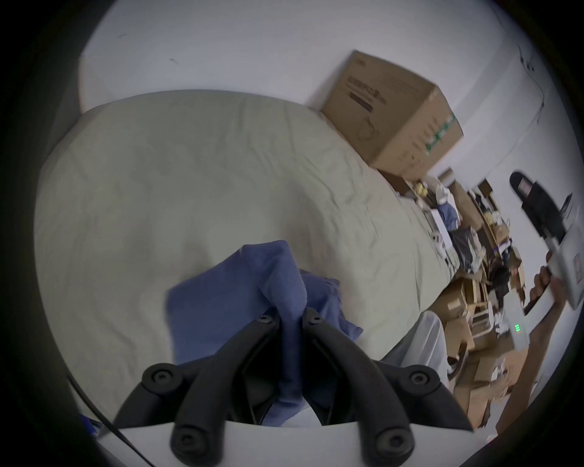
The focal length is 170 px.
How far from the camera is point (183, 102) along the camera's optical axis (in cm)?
46.7

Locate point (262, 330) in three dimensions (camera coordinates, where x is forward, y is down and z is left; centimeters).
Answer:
(7.9, 4.9, 1.6)

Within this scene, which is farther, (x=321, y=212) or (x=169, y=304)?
(x=321, y=212)

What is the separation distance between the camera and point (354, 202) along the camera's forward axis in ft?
1.550

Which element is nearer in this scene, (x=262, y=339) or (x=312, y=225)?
(x=262, y=339)

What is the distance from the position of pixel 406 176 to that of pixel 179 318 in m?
1.130

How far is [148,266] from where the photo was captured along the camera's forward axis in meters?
0.202

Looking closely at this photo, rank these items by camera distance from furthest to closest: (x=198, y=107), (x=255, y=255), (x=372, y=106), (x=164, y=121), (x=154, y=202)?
1. (x=372, y=106)
2. (x=198, y=107)
3. (x=164, y=121)
4. (x=154, y=202)
5. (x=255, y=255)

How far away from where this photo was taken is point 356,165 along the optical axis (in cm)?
62.2

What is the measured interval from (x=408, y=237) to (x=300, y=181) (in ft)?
1.366

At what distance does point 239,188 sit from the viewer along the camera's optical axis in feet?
1.120

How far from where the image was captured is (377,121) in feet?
1.975

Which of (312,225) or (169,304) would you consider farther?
(312,225)

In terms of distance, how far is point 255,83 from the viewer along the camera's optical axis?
686 mm

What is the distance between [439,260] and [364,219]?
45.7cm

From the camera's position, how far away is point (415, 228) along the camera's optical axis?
571 mm

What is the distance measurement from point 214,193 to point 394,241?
49.9cm

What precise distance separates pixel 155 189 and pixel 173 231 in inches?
4.39

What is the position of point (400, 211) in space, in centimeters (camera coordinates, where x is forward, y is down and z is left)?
(57.7, -8.6, -41.4)

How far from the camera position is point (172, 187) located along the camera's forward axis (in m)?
0.282

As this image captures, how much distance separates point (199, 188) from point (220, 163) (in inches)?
3.69

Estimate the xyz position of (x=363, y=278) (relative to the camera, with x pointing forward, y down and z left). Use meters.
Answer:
(0.346, 0.096, -0.154)

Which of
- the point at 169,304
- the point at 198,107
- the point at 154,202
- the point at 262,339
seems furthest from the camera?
the point at 198,107
